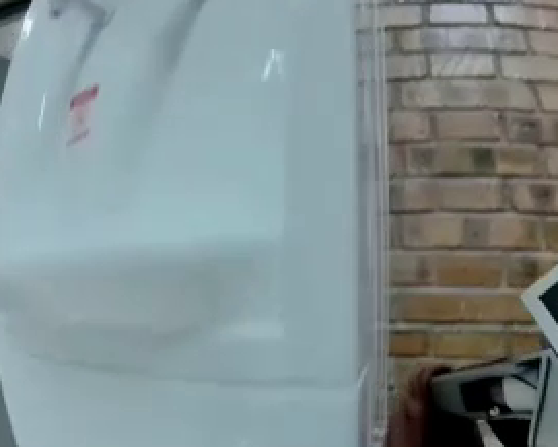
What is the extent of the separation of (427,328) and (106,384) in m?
0.47

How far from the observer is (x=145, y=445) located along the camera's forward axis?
0.451 ft

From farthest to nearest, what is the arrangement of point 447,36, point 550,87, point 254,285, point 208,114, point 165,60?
point 447,36
point 550,87
point 165,60
point 208,114
point 254,285

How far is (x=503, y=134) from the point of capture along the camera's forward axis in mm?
452

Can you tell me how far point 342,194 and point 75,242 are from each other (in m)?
0.19

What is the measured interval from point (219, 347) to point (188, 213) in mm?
75

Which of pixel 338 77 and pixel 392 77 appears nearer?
pixel 338 77

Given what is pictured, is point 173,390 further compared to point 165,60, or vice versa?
point 165,60

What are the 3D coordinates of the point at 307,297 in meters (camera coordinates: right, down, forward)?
(0.010, 0.027, 0.114)

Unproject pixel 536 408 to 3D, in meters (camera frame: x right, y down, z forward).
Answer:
(0.115, 0.078, 0.092)

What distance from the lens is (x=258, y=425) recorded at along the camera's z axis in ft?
0.40

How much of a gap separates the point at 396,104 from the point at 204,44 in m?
0.43

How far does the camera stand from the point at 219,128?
0.17 meters

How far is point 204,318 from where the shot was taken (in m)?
0.13

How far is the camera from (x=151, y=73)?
205 mm

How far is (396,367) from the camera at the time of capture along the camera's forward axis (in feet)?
1.52

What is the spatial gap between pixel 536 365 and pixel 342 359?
0.10 meters

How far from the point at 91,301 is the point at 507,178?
1.854ft

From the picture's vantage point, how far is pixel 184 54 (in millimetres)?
195

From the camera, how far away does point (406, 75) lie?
53.2cm

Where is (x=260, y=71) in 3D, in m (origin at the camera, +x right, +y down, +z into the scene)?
(-0.011, -0.080, 0.167)

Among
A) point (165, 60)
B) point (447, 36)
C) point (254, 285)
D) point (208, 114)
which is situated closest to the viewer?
point (254, 285)

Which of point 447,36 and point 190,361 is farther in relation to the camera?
point 447,36
